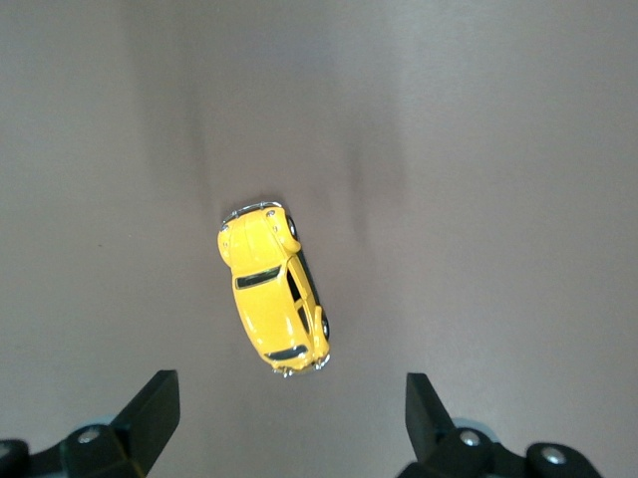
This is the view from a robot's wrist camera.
Tell me the distance between the spot at x=440, y=428 and the spot at x=386, y=436. Give it in m. Number only.

0.175

Which is the closer of the two, the spot at x=336, y=24 or the spot at x=440, y=428?

spot at x=440, y=428

Depth of the spot at x=53, y=317 from the viewer in m? Number only.

0.286

